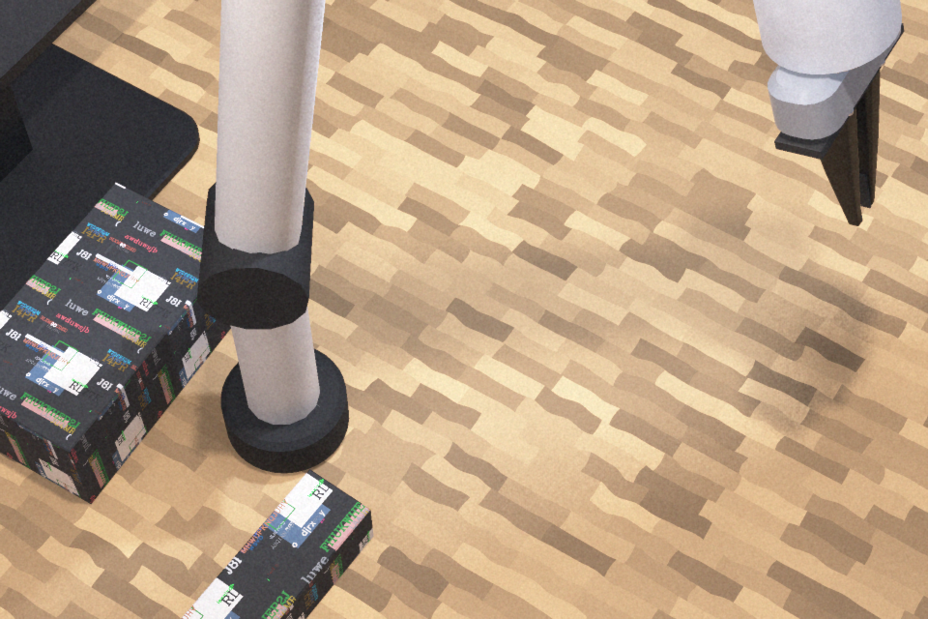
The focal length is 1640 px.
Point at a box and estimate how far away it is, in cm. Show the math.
Position in the image: (102, 341)
Edge pixels: (7, 456), (193, 221)
Span in the image = √((193 − 7)² + (456 − 221)²) = 300 px
Actual span ≈ 17.9 cm
Depth = focal length × actual span ÷ span in the image = 1640 × 17.9 ÷ 300 = 97.9 cm
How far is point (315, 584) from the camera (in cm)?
92.0
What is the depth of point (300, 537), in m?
0.925
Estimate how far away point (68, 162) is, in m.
1.107
